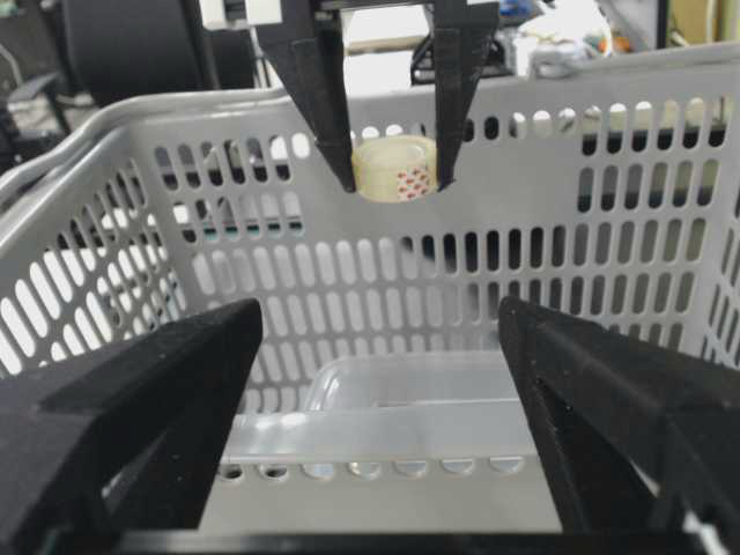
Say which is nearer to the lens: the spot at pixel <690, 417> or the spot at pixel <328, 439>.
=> the spot at pixel <690, 417>
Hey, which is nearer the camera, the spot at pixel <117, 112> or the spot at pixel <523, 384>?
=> the spot at pixel <523, 384>
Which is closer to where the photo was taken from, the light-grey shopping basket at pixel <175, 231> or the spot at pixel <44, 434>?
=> the spot at pixel <44, 434>
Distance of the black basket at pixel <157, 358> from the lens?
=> not in the image
